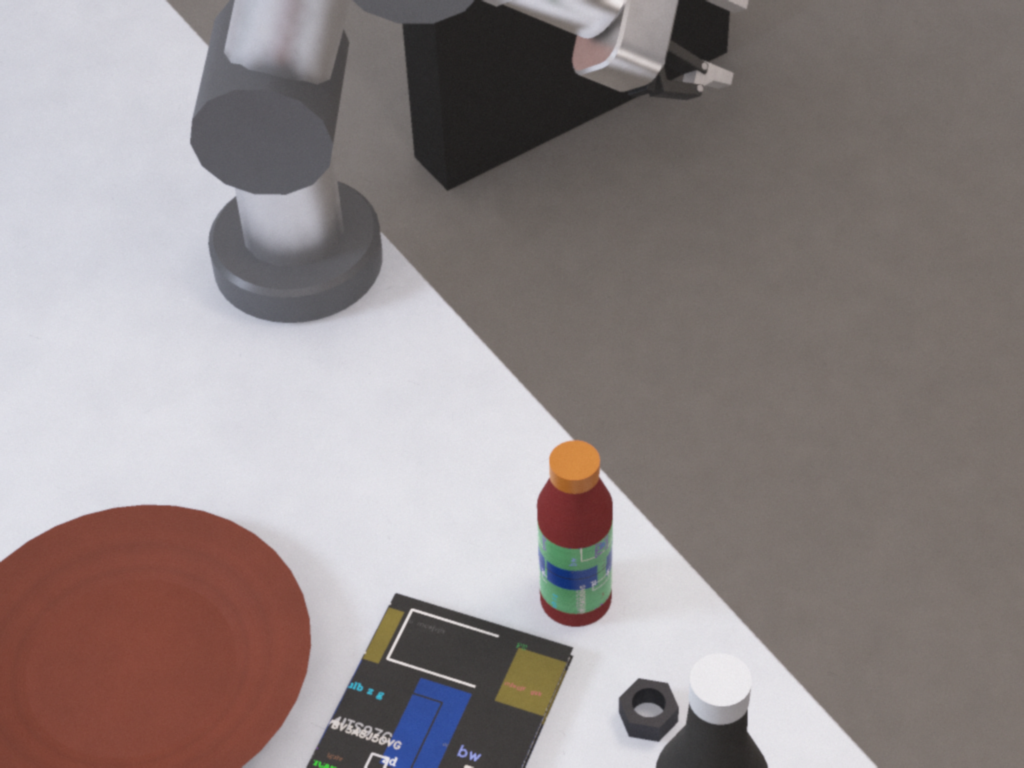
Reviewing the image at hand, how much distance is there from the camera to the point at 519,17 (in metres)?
2.42

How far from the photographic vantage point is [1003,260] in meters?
2.45

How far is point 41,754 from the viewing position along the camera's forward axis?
4.015 ft

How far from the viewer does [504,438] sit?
138.5 cm

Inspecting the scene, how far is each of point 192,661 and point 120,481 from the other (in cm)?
16.1

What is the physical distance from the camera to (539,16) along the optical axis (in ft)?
4.10

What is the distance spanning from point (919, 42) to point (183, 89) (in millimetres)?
1370

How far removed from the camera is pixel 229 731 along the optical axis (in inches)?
48.35

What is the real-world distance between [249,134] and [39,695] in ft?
1.26

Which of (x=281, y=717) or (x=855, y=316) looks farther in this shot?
(x=855, y=316)

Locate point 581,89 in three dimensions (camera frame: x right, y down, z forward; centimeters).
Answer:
(8.8, -37.4, 257.6)

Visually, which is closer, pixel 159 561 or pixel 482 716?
pixel 482 716

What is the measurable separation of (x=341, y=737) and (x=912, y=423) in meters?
1.21

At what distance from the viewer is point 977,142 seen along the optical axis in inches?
101.69

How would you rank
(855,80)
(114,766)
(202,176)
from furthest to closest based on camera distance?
(855,80) → (202,176) → (114,766)

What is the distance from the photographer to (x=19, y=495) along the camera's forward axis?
53.75 inches

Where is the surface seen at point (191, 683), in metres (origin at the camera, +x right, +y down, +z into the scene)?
(-0.199, 0.186, 1.259)
